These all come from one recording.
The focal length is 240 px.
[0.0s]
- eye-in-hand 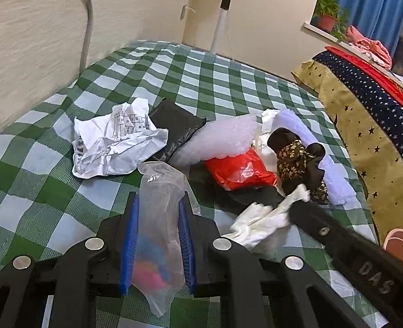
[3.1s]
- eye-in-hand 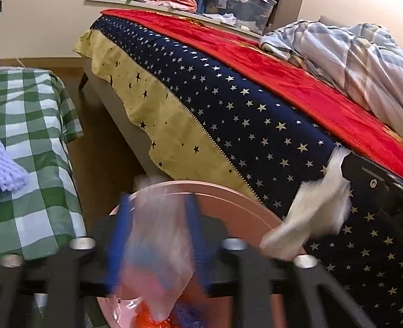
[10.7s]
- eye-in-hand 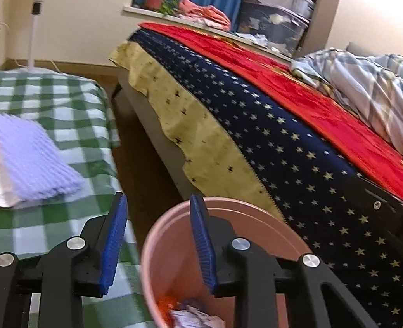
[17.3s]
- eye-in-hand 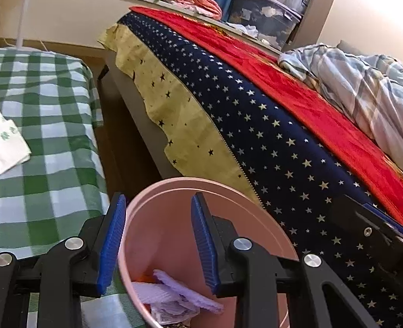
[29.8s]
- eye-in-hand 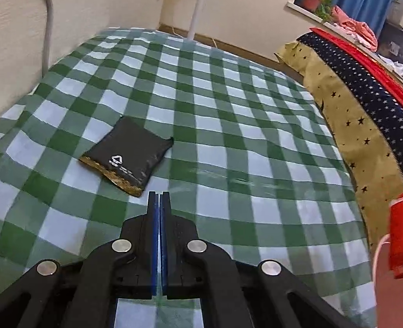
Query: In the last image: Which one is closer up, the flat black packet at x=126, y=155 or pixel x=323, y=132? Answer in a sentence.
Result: Between the flat black packet at x=126, y=155 and pixel x=323, y=132, the one more in the foreground is the flat black packet at x=126, y=155.
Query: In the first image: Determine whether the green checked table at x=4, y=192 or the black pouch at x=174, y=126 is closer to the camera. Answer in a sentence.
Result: Checking the green checked table at x=4, y=192 against the black pouch at x=174, y=126, the one with less depth is the green checked table.
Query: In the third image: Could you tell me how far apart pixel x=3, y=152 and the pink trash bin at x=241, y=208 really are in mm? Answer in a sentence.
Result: The straight-line distance between pixel x=3, y=152 and the pink trash bin at x=241, y=208 is 315 mm.
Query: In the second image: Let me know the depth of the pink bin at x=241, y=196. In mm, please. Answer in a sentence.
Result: The z-distance from the camera to the pink bin at x=241, y=196 is 324 mm.
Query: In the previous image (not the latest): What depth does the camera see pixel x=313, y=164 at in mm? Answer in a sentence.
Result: As far as I can tell, pixel x=313, y=164 is 304 mm from the camera.
